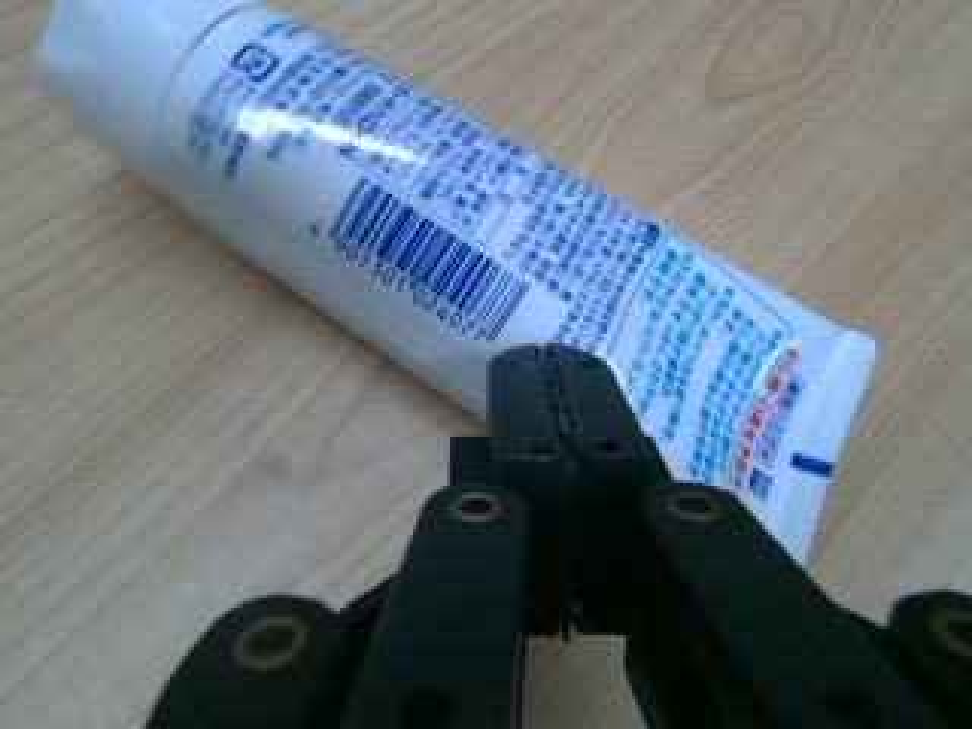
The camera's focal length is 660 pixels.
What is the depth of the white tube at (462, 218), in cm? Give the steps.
Actual span ~ 4.3 cm
Edges: (389, 351), (506, 141)
Span in pixels = sqrt((506 - 389)**2 + (351 - 141)**2) = 240 px
Distance from the camera = focal length * actual span / span in pixels = 660 * 4.3 / 240 = 11.8 cm
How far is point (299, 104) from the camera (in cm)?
11.2
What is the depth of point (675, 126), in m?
0.158
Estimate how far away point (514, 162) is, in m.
0.118
